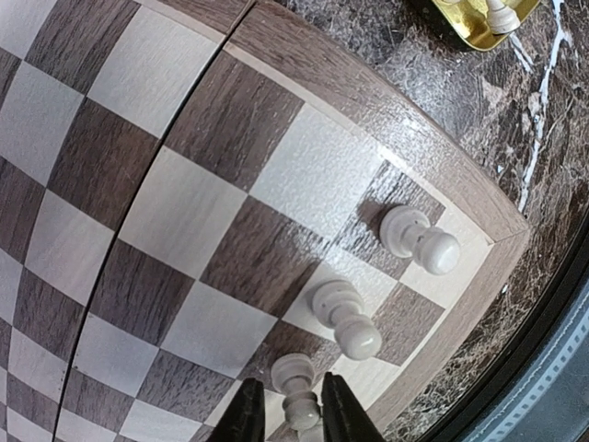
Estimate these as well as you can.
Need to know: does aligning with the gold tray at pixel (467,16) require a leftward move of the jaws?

nope

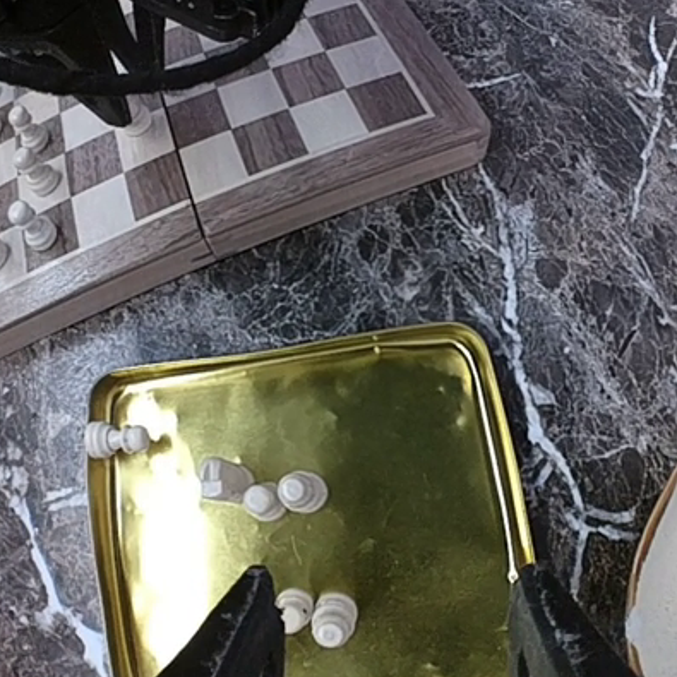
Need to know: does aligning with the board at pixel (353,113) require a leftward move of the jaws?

yep

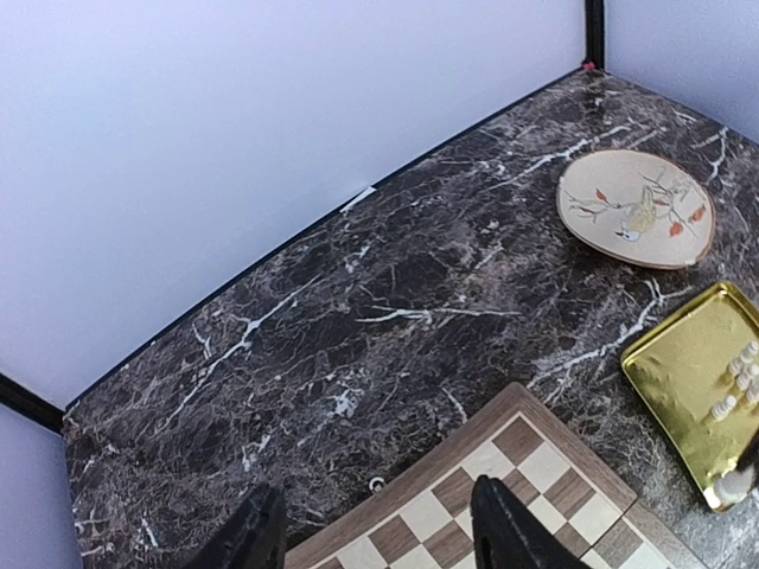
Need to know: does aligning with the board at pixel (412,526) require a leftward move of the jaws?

nope

